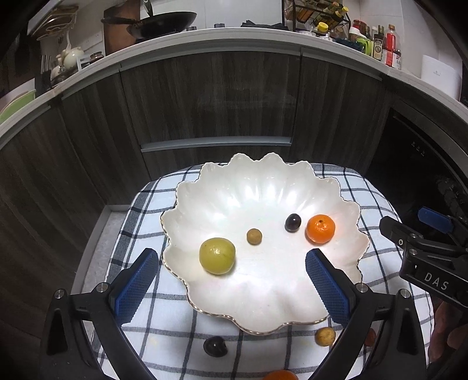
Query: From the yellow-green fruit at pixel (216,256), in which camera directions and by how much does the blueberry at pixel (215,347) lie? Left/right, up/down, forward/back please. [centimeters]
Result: left 0.1 centimeters; down 9.8 centimeters; back 5.6 centimeters
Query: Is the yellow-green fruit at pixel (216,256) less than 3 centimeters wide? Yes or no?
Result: no
